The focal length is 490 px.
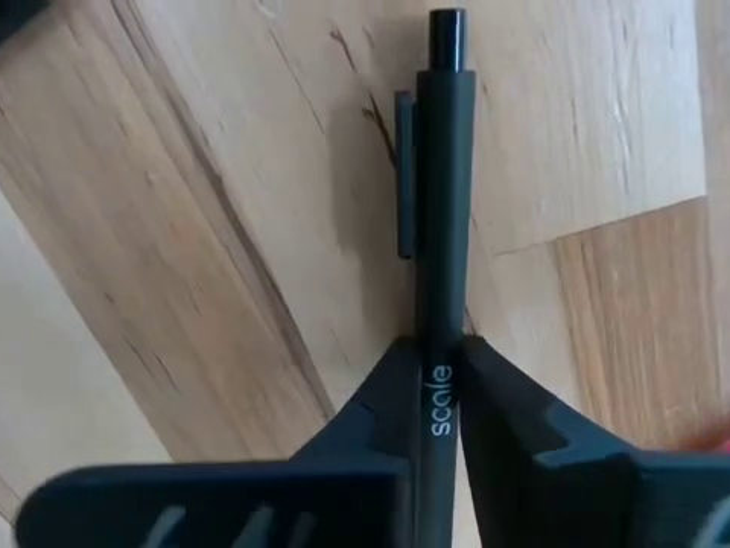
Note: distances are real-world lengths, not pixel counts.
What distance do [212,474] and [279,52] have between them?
0.221 feet

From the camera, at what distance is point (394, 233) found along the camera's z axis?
0.09 meters

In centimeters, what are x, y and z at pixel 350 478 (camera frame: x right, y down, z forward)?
(-0.1, 1.4, 3.5)

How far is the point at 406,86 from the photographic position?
82 mm

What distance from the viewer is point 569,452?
5.8cm

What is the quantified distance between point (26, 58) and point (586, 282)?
106mm

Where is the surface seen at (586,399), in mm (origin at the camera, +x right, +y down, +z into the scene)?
(50, 28, 107)

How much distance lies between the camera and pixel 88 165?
89mm

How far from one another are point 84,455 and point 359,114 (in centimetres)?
10.0

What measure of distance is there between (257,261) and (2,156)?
1.84 inches

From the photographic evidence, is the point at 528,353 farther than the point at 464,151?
Yes

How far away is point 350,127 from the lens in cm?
8.5

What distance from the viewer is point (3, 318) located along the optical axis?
4.03 inches

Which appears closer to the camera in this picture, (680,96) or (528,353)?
(680,96)

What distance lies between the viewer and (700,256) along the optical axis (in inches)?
3.62

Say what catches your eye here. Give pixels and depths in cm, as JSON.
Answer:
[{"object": "black pen", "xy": [440, 181], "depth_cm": 8.2}]

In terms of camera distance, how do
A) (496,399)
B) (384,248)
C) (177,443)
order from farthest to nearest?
(177,443)
(384,248)
(496,399)

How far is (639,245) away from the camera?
0.09 metres
